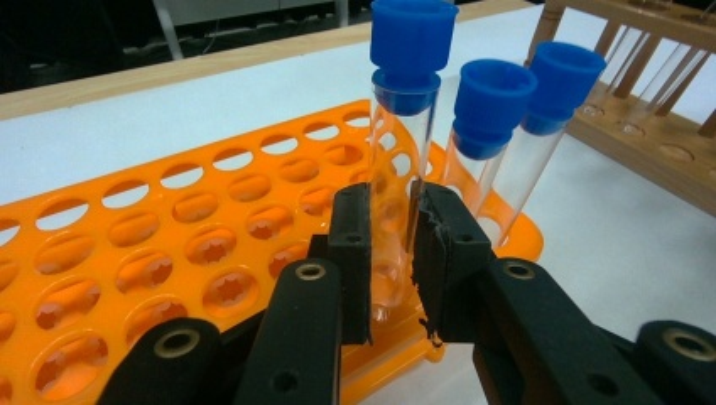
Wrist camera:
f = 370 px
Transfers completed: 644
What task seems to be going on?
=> Handling test tubes with a gripper
Let me know the depth of the spot at pixel (298, 289).
=> about 6.6 cm
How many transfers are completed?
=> 644 transfers have been completed.
Estimate the distance from the camera to the blue cap at (409, 43).
=> about 5.8 cm
Which of the spot at pixel (102, 156) and the orange plastic tube rack at (169, 253) is at the greater distance from the camera?
=> the spot at pixel (102, 156)
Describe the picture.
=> A black gripper holds a clear tube with a blue cap over an orange rack, with two more capped tubes beside it and a wooden rack on the right.
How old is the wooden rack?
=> Can't tell from the photo
